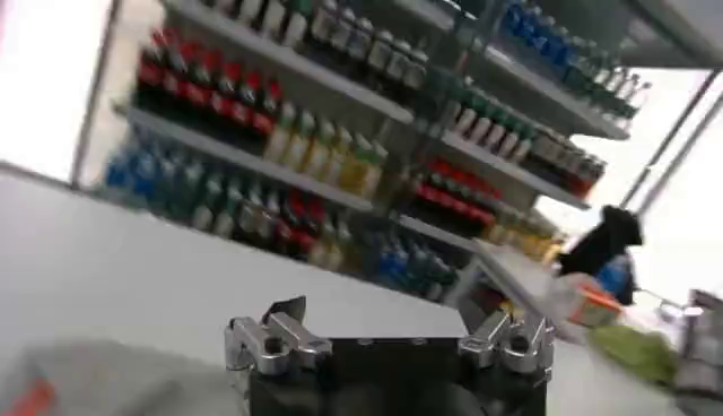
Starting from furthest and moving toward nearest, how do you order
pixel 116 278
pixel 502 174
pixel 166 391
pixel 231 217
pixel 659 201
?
pixel 659 201 > pixel 502 174 > pixel 231 217 > pixel 116 278 > pixel 166 391

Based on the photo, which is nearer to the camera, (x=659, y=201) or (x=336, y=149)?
(x=336, y=149)

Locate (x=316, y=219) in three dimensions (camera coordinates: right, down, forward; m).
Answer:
(-0.169, 0.026, 1.384)

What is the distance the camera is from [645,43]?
1.653 meters

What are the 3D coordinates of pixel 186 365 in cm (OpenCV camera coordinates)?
(-15.7, 13.7, 33.2)

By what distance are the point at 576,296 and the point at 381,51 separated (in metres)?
0.971

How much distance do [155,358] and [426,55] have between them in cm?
131.9

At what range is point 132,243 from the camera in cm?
45.3

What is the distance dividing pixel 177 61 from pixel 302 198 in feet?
2.022

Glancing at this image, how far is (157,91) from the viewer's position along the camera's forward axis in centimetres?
113.8

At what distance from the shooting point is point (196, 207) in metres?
1.274

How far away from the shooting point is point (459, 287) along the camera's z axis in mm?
1431

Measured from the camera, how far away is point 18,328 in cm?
29.5

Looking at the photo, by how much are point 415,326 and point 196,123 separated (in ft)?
3.220

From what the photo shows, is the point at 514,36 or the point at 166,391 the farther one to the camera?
the point at 514,36

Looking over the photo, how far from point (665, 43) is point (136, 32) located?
2079 mm

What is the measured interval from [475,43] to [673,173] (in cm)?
172.9

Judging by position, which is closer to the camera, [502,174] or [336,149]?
[336,149]

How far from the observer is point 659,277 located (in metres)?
2.096

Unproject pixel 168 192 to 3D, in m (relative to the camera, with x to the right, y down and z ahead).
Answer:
(-0.637, -0.066, 1.220)

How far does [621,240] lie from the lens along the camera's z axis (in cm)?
139.2

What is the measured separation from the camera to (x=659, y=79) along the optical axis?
205.8cm

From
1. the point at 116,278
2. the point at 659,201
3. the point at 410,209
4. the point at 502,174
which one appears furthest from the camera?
the point at 659,201
